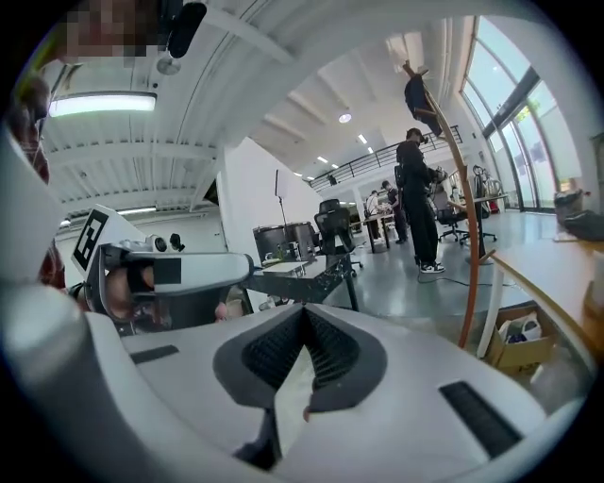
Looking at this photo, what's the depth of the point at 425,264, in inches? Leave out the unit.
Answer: 55.7
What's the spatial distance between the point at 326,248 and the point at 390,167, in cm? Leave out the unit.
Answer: 501.4
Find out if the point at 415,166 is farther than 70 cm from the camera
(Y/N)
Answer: Y.
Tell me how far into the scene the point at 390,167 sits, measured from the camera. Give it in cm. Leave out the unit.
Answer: 481.5
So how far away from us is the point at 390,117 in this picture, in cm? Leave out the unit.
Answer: 410.4
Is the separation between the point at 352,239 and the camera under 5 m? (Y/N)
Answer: Y.
